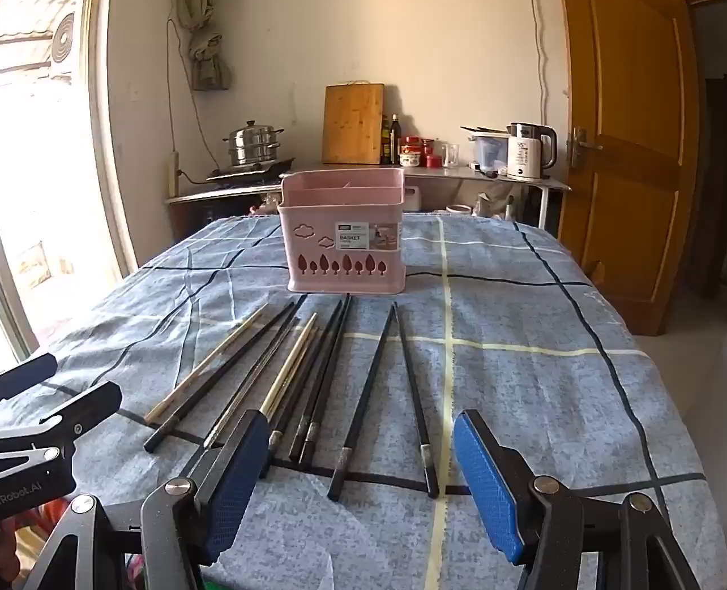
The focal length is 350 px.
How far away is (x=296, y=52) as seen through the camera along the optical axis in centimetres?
153.9

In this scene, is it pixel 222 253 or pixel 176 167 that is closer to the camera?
pixel 222 253

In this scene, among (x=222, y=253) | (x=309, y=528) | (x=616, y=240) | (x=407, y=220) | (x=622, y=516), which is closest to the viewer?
(x=622, y=516)

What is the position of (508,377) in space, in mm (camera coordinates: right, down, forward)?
(123, 67, 270)

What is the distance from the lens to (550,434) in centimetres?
21.1

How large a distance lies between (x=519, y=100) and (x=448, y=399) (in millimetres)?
1762

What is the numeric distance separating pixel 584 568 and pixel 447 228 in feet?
1.967

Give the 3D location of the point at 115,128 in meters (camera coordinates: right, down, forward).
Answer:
(-1.075, -0.772, 1.118)

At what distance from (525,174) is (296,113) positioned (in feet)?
3.995

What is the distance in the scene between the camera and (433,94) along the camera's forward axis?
1530mm

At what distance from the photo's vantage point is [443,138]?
5.314 ft

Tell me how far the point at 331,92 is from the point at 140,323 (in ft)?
5.390

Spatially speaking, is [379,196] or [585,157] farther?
[585,157]

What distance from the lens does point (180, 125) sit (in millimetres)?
1488

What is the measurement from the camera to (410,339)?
12.81 inches

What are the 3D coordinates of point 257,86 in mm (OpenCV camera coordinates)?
(-584, -1193, 1647)

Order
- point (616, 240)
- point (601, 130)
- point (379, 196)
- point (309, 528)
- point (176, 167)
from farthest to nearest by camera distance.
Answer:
point (176, 167) → point (616, 240) → point (601, 130) → point (379, 196) → point (309, 528)

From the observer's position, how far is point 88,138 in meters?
1.065

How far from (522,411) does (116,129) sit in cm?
171.5

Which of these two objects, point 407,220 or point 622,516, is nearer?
point 622,516

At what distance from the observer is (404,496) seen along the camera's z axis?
0.589 ft

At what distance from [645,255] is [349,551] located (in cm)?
184.2

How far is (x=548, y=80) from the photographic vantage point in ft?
4.428
